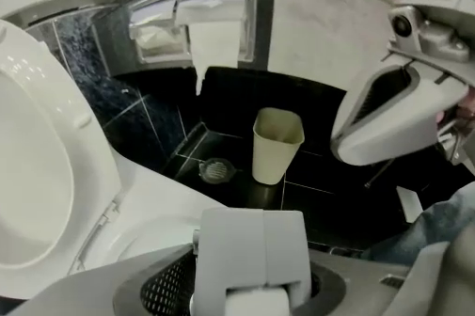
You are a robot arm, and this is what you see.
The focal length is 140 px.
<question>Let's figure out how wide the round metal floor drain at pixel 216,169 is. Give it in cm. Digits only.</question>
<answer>21.4</answer>
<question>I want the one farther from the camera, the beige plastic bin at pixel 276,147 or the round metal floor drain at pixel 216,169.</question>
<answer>round metal floor drain</answer>
